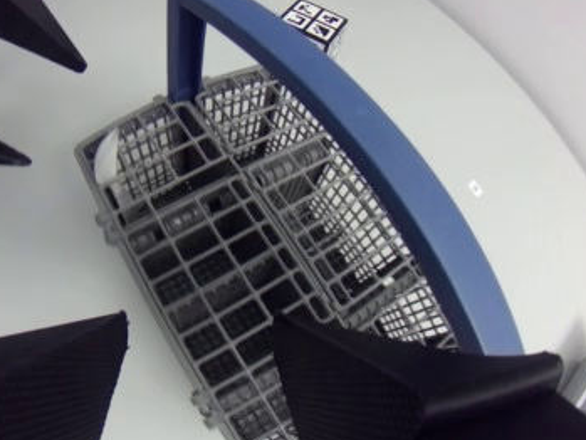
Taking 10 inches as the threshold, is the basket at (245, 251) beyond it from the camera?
No.
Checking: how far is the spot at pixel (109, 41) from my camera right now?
Close to 15.0 inches.
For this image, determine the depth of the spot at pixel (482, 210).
Approximately 15.2 inches.
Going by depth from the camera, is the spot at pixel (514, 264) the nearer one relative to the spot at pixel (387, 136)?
No.
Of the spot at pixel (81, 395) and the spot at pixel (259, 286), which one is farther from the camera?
It would be the spot at pixel (259, 286).
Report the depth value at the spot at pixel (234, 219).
Roughly 7.5 inches.
